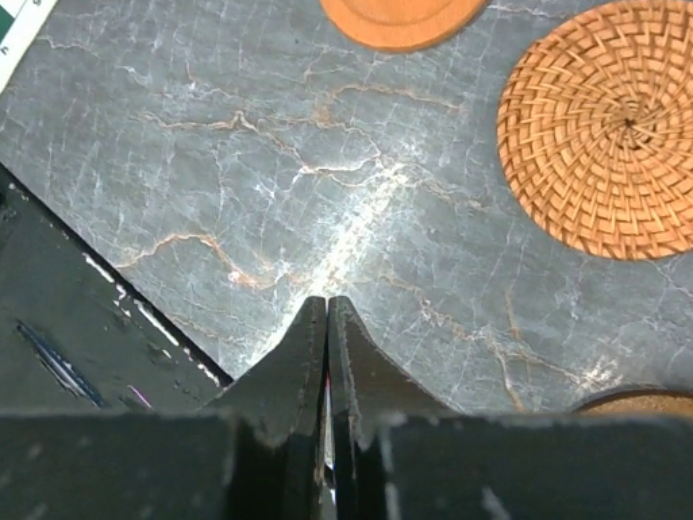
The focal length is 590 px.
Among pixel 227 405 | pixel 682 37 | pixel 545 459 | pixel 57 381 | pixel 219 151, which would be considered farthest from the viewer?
pixel 57 381

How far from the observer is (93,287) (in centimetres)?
32.9

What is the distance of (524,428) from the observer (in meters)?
0.034

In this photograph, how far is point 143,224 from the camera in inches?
12.59

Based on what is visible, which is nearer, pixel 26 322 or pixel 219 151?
pixel 219 151

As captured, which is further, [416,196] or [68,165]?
[68,165]

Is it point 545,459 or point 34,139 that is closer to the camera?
point 545,459

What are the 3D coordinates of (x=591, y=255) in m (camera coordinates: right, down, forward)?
(0.102, -0.002, 0.247)

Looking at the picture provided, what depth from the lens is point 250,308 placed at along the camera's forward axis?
0.979ft

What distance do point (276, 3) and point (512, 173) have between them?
0.150 metres

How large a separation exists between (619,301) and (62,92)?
0.320 meters

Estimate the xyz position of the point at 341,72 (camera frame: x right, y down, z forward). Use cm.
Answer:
(-0.3, -9.2, 28.3)

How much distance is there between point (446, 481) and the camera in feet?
0.104

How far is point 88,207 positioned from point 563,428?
342 mm

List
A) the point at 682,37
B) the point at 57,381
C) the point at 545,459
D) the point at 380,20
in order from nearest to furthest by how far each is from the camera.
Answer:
the point at 545,459, the point at 682,37, the point at 380,20, the point at 57,381

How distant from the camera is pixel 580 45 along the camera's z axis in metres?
0.243

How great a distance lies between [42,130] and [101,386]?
0.517 ft

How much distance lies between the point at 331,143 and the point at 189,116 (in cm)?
8.4

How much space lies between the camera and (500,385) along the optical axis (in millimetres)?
259

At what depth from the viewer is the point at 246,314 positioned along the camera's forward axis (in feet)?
0.982

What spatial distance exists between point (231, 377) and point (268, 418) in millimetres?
236

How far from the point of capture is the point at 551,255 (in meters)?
0.252

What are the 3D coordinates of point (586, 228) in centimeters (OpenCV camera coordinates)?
(9.9, -1.3, 24.2)
